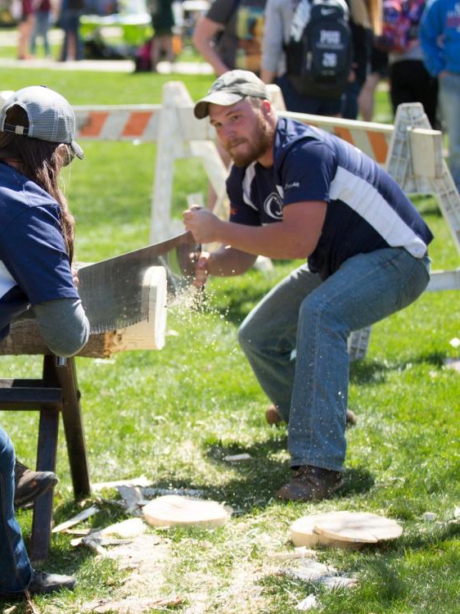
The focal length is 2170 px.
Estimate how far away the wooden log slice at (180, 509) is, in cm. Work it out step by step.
Endpoints: (142, 512), (229, 513)
Actual size ≈ 35.3 cm
Apparent size = sqrt((229 - 142)^2 + (513 - 512)^2) = 87 px
Depth = focal length * actual size / apparent size = 2170 * 35.3 / 87 = 880.5 cm
